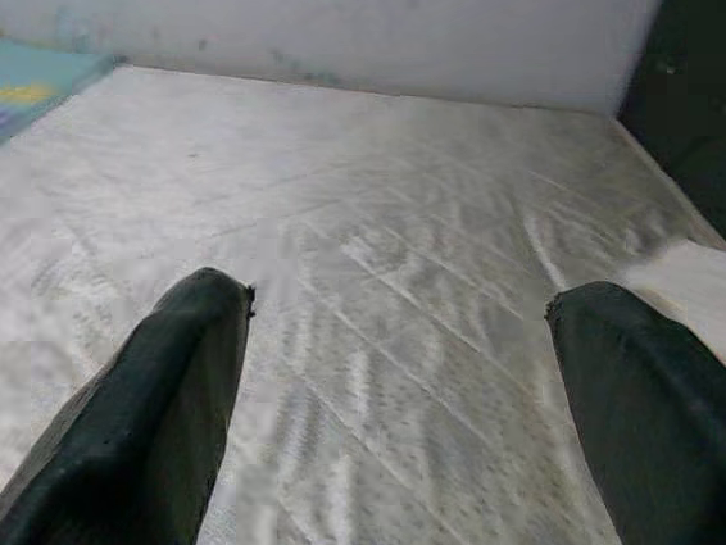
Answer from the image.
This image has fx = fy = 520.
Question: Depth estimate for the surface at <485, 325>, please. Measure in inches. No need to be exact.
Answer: Estimated at 26 inches.

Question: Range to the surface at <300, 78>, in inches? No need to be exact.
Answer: 51 inches, roughly.

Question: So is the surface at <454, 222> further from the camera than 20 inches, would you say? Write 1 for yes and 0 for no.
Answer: 1

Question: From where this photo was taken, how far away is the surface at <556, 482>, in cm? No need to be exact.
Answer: 49 centimeters.

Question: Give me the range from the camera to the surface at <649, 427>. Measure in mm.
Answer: It's 71 millimeters away.

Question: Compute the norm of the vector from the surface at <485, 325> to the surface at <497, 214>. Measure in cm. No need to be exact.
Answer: Close to 27 centimeters.

